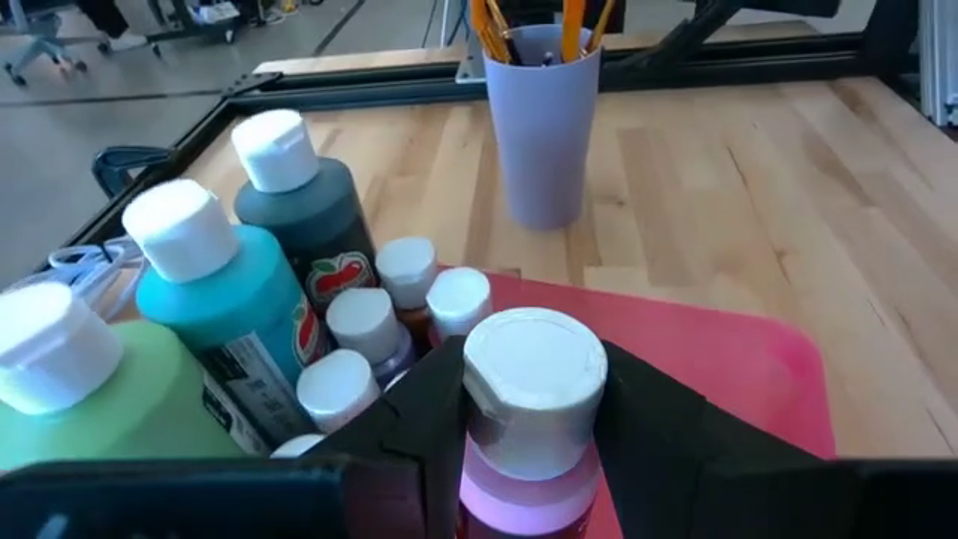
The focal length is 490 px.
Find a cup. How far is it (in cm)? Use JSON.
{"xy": [541, 96], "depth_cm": 29.9}
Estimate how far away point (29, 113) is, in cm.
305.3
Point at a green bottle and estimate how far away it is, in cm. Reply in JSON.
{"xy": [111, 396], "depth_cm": 12.8}
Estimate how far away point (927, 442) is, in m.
0.233
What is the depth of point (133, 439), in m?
0.128
